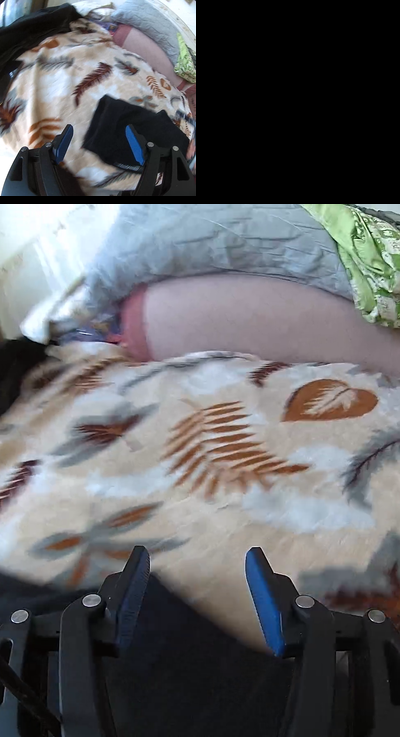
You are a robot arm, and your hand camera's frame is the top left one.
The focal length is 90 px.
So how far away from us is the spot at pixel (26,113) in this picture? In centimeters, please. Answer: Looks like 14.2 centimeters.
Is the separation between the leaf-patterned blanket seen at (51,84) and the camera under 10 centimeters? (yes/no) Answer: No.
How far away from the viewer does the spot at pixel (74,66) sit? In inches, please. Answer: Its depth is about 10.5 inches.
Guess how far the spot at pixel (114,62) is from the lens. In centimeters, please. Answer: Approximately 37.9 centimeters.
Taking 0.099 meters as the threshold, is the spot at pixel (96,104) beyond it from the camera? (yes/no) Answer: Yes.
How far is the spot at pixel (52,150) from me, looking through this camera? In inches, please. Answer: About 2.4 inches.
